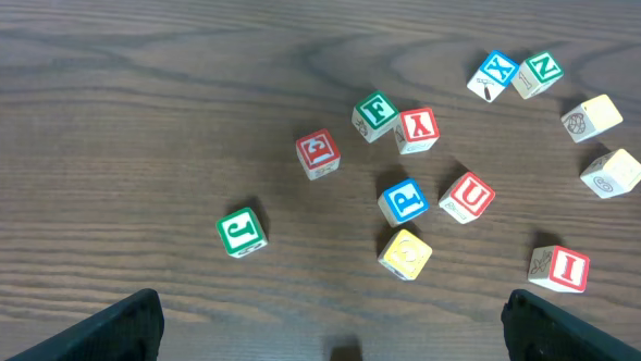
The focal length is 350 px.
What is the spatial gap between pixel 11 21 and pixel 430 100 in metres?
0.439

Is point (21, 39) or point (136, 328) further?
point (21, 39)

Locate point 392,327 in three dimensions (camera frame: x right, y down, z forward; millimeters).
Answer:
(60, 124, 293)

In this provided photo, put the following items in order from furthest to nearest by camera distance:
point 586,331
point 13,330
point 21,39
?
1. point 21,39
2. point 13,330
3. point 586,331

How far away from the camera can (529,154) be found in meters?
0.339

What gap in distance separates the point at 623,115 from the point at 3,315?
1.971ft

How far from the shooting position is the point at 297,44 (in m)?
0.371

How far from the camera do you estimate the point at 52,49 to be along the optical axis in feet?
1.198

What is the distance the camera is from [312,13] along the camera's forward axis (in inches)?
15.02

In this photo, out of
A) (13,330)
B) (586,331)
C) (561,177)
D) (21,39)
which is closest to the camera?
(586,331)

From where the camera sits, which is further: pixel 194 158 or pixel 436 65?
pixel 436 65

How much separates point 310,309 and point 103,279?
178 mm

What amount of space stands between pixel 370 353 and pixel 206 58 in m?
0.320

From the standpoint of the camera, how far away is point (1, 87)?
352mm

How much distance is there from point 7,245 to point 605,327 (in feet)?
1.716

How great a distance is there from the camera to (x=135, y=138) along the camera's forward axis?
339mm

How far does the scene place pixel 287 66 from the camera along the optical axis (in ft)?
1.190

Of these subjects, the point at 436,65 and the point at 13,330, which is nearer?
the point at 13,330

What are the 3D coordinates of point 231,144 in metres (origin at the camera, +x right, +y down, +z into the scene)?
(-0.084, -0.035, 0.338)

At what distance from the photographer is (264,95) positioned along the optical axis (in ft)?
1.159

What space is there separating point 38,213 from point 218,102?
0.187 meters

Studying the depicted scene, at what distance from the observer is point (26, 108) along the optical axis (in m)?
0.346

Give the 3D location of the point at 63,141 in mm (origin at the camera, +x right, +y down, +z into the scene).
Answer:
(-242, -36, 337)
